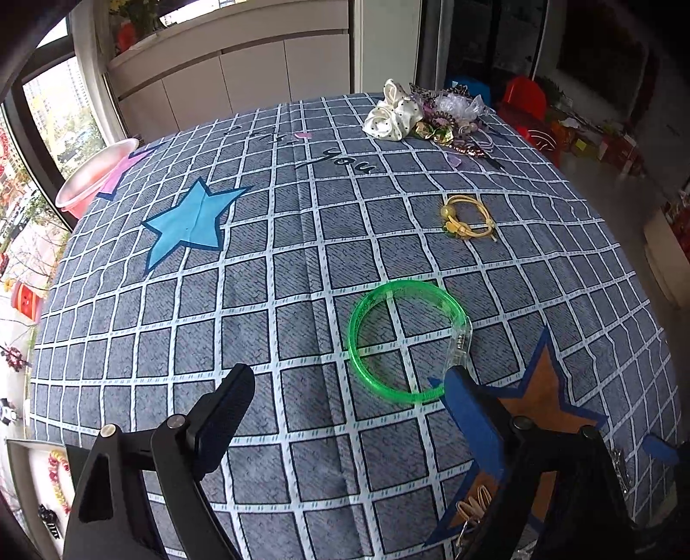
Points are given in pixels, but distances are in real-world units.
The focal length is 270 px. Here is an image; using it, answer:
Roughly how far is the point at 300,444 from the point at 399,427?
0.056 m

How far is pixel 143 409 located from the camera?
5.21 inches

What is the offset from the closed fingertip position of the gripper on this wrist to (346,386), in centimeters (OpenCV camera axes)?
(-0.1, 1.8, 1.7)

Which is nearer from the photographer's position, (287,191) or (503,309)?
(503,309)

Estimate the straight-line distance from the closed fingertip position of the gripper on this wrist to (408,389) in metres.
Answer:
0.044

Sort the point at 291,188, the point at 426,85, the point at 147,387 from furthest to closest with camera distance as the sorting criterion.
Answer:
the point at 426,85
the point at 291,188
the point at 147,387

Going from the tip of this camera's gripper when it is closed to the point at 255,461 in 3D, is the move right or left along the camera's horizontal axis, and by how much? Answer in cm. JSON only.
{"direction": "left", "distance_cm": 5.3}

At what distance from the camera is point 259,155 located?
27.4 cm

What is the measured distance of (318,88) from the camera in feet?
3.213

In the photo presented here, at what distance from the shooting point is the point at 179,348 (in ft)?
0.515

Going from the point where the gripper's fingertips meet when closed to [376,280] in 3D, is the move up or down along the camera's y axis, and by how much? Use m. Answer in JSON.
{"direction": "up", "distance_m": 0.045}

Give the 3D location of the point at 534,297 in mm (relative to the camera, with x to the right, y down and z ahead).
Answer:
(148, 3, 175)

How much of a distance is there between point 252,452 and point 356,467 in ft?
0.196

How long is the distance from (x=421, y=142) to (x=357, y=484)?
1.154ft

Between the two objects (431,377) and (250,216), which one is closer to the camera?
(431,377)

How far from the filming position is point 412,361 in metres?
0.154

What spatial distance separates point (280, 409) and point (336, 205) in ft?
0.548

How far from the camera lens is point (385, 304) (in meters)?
0.175

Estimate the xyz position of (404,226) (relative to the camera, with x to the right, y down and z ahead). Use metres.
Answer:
(0.046, -0.056, 0.209)

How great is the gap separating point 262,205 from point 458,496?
26.9 centimetres

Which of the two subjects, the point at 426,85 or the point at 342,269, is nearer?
the point at 342,269

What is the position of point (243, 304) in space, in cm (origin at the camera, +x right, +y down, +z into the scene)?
(-7.3, 0.7, 17.5)

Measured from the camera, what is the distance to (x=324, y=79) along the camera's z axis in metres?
0.945

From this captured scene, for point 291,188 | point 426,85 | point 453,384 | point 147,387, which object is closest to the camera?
point 453,384

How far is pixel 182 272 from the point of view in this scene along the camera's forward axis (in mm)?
188

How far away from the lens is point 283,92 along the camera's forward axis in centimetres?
95.7

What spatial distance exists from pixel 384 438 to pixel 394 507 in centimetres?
4.3
